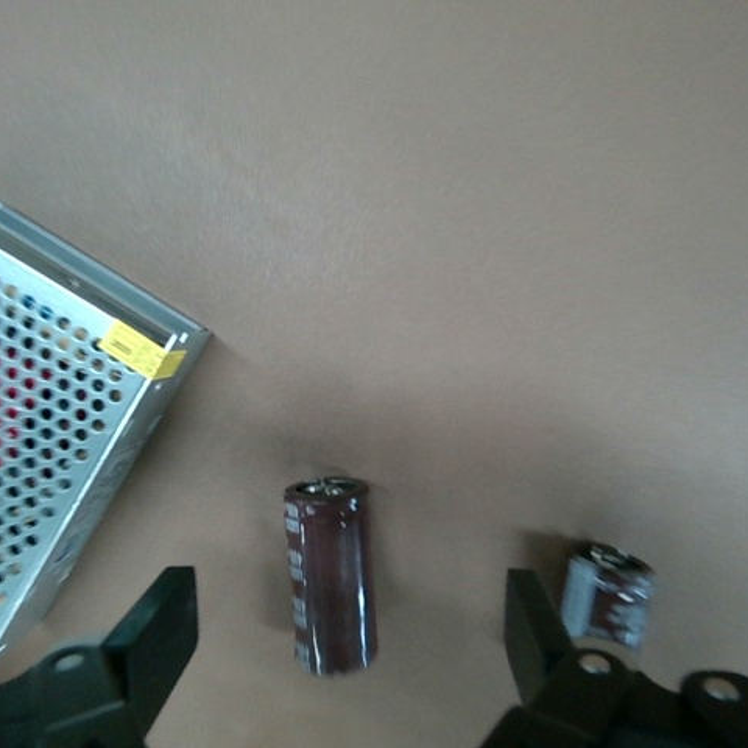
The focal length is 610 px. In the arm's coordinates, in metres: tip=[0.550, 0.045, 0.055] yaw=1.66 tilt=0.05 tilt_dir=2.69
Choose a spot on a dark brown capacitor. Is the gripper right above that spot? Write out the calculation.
Dark brown capacitor: at (326, 513)
Where the gripper would land: (354, 563)
Offset right in the image ≈ -0.008 m
Offset up in the image ≈ 0.018 m
Image right, in the arm's axes = (cos(yaw), sin(yaw)) = (cos(1.66), sin(1.66)) = (-0.089, 0.996)
Image up, in the arm's axes = (-sin(yaw), cos(yaw)) = (-0.996, -0.089)
Move = offset right × image right + offset up × image up = -0.008 × (-0.089, 0.996) + 0.018 × (-0.996, -0.089) = (-0.017, -0.010) m
Goal = tip + move = (0.550, 0.045) + (-0.017, -0.010) = (0.533, 0.035) m
Distance to move = √((-0.017)² + (-0.010)²) = 0.01972 m
Lined up (within 0.02 m)? 0.01972 < 0.02, so yes
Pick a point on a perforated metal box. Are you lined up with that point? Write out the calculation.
Perforated metal box: at (35, 366)
Where the gripper would land: (354, 563)
Offset right in the image ≈ -0.095 m
Offset up in the image ≈ 0.067 m
Image right, in the arm's axes = (cos(yaw), sin(yaw)) = (cos(1.66), sin(1.66)) = (-0.089, 0.996)
Image up, in the arm's axes = (-sin(yaw), cos(yaw)) = (-0.996, -0.089)
Move = offset right × image right + offset up × image up = -0.095 × (-0.089, 0.996) + 0.067 × (-0.996, -0.089) = (-0.058, -0.101) m
Goal = tip + move = (0.550, 0.045) + (-0.058, -0.101) = (0.492, -0.056) m
Distance to move = √((-0.058)² + (-0.101)²) = 0.116 m
Lined up (within 0.02 m)? 0.116 ≥ 0.02, so no
